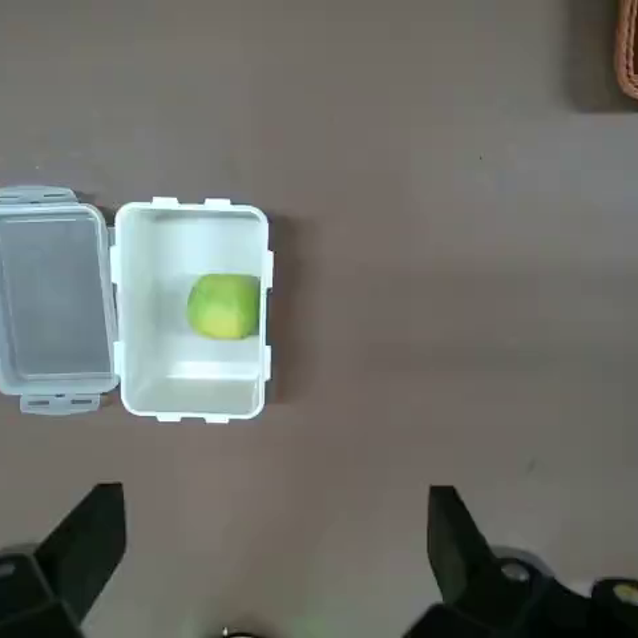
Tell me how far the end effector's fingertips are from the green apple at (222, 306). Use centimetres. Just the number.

39.3

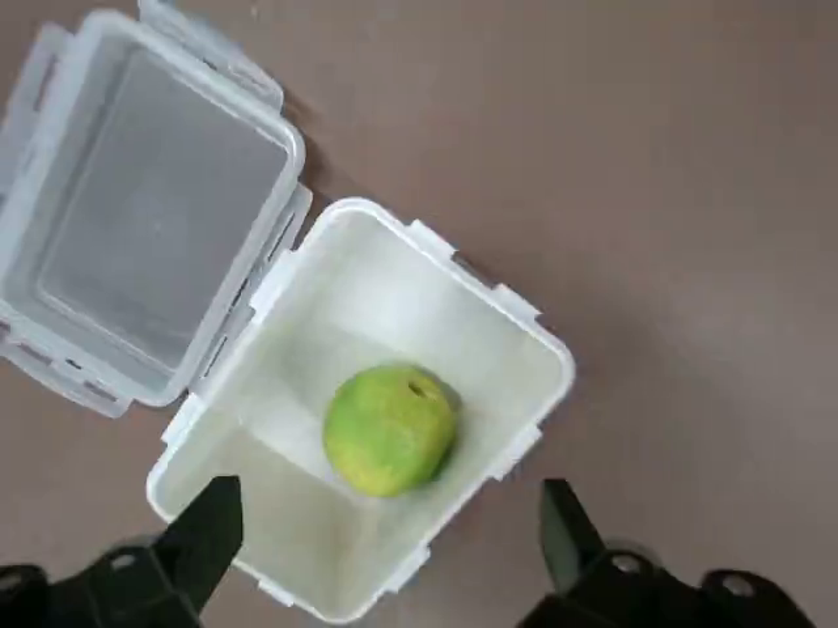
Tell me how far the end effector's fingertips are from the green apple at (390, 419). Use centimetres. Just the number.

13.1

